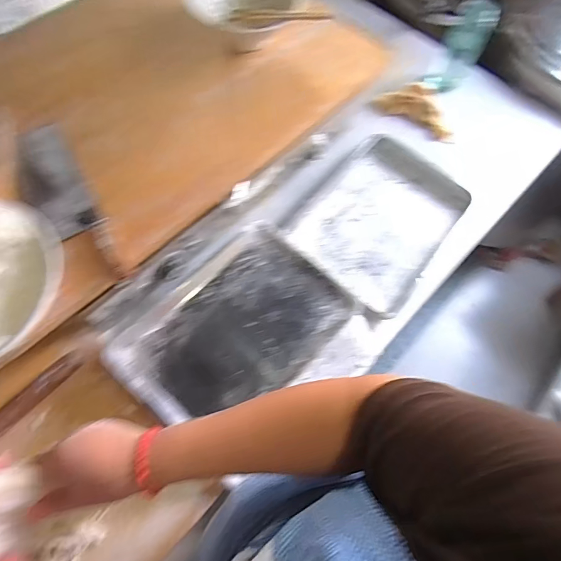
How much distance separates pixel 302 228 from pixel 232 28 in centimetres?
39.8

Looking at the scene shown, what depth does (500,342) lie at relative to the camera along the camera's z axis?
1.61 m

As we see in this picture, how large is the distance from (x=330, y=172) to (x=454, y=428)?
0.70 meters

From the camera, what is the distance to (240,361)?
2.012 feet

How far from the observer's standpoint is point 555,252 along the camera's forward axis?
5.149 ft

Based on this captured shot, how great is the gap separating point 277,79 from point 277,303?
40.4 centimetres

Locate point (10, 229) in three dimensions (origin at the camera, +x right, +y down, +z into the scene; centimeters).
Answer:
(-31.0, -5.8, 45.7)

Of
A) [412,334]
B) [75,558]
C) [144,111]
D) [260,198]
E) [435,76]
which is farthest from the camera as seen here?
[412,334]

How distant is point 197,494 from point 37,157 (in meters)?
0.56

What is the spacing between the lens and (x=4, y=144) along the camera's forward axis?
0.59 meters

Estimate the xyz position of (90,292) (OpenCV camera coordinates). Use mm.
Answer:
(-261, 16, 546)

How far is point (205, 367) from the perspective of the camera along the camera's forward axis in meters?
0.60

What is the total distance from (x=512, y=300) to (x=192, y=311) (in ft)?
4.81

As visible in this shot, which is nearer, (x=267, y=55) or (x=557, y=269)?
(x=267, y=55)

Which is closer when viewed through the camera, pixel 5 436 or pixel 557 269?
pixel 5 436

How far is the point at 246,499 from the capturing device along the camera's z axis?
43.5 centimetres

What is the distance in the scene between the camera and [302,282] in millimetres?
669

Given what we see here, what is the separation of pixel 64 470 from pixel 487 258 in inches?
65.35

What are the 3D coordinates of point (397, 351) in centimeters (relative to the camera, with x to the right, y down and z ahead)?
(44.4, 26.8, 150.8)

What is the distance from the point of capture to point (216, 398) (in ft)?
1.93

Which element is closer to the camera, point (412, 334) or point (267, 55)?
point (267, 55)

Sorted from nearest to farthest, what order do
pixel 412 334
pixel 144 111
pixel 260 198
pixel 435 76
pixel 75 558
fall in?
1. pixel 75 558
2. pixel 144 111
3. pixel 260 198
4. pixel 435 76
5. pixel 412 334

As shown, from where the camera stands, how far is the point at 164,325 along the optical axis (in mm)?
628
